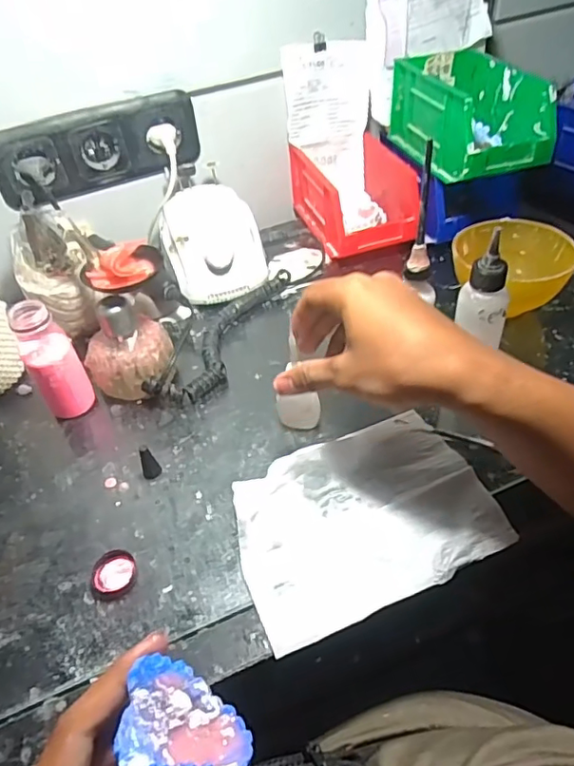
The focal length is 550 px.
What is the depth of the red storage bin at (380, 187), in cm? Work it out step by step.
Opposite edges: (292, 196), (419, 196)
True size ~ 15.3 cm
Apparent size = 419 - 292 = 127 px
Distance from the camera = focal length * true size / apparent size = 550 * 15.3 / 127 = 66.3 cm
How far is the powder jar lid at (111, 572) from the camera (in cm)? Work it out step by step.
Opposite edges: (113, 550), (113, 600)
True size ~ 3.5 cm
Apparent size = 600 - 550 = 50 px
Distance from the camera = focal length * true size / apparent size = 550 * 3.5 / 50 = 38.5 cm
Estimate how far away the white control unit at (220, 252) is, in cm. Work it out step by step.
Opposite edges: (190, 187), (235, 299)
True size ~ 13.5 cm
Apparent size = sqrt((235 - 190)**2 + (299 - 187)**2) = 121 px
Distance from the camera = focal length * true size / apparent size = 550 * 13.5 / 121 = 61.4 cm
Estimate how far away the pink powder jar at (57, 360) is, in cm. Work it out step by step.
Opposite edges: (22, 300), (78, 417)
True size ~ 11.1 cm
Apparent size = sqrt((78 - 22)**2 + (417 - 300)**2) = 130 px
Distance from the camera = focal length * true size / apparent size = 550 * 11.1 / 130 = 47.0 cm
